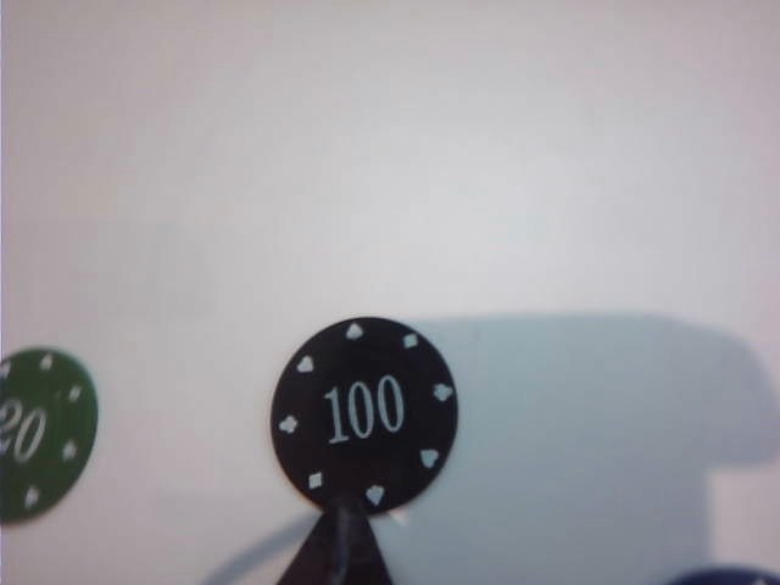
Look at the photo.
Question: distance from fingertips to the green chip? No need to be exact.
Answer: roughly 8 centimeters

